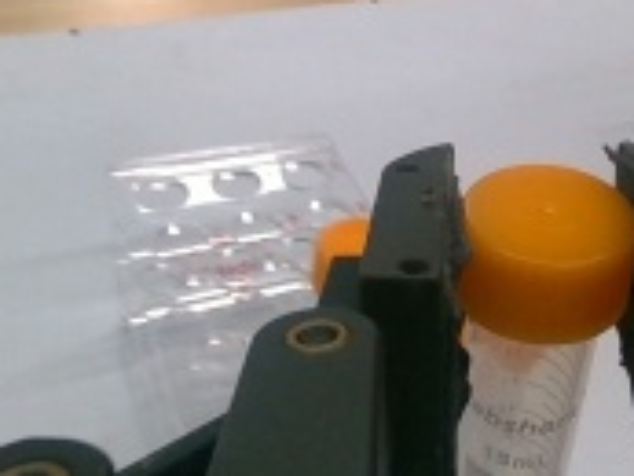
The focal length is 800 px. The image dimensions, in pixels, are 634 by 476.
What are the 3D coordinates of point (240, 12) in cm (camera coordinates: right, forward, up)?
(-4.8, 52.8, 14.7)

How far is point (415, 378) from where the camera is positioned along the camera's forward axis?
8.1 cm

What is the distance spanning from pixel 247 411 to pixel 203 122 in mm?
376

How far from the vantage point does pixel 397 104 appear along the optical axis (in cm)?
45.6

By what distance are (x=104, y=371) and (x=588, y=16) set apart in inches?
17.40

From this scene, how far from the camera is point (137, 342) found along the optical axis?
1.039ft

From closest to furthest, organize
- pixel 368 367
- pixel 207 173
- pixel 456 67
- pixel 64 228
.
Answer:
pixel 368 367
pixel 207 173
pixel 64 228
pixel 456 67

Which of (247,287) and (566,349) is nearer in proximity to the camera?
(566,349)

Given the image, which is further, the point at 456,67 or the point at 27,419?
the point at 456,67

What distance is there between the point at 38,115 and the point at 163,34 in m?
0.107

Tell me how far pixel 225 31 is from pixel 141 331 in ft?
0.820

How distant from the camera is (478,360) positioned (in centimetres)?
10.2

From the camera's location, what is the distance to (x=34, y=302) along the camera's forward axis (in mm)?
328

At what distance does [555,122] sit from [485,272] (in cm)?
38.7

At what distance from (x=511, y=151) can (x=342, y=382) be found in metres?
0.378

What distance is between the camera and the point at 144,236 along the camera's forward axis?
0.255 metres

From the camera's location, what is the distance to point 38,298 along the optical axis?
33.1 cm

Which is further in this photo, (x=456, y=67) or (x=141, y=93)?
(x=456, y=67)

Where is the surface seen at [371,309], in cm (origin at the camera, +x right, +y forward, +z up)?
(0.6, 7.9, -0.7)

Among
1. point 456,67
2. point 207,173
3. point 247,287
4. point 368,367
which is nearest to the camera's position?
point 368,367

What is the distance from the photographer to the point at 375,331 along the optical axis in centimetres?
7.5

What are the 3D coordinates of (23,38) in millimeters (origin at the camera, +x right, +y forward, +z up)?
(-163, 481, 114)

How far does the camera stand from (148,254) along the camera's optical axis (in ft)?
0.820
